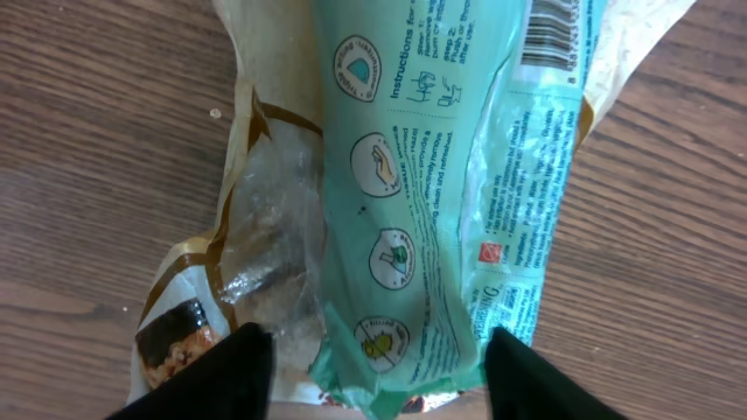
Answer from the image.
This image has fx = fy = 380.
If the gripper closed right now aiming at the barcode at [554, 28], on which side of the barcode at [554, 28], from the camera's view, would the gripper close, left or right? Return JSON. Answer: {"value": "left"}
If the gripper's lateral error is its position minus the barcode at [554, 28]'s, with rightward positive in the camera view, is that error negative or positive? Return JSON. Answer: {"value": "negative"}
